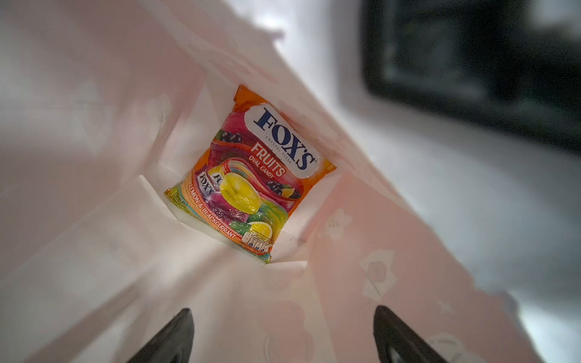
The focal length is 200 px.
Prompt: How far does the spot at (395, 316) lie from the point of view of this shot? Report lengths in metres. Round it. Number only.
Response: 0.08

